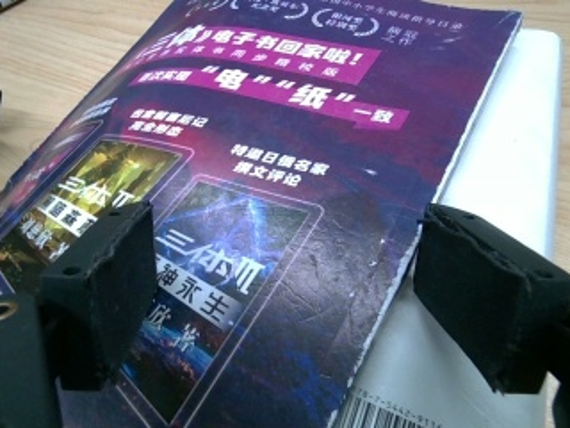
Point [456, 148] and point [120, 382]: which is further from the camera? Answer in a sentence.
Answer: Point [456, 148], it's more distant.
Tell me the distance from the viewpoint to point [358, 154]. [inches] Tell me briefly.
Answer: Somewhere near 5.0 inches.
Need depth of point [43, 230] from the camera. [inches] Answer in a sentence.
Answer: It's about 4.7 inches away.
how far away is point [248, 122] from the camera in this shot
[inches] Tell me briefly.
Answer: Looks like 5.4 inches.
Can you tell how far point [221, 181] is from the camera (inches)? Tell me briefly.
Answer: Maybe 4.8 inches.
So how far away from us is point [266, 197] in this picture (inches)? Tell me briefly.
Answer: Close to 4.7 inches.
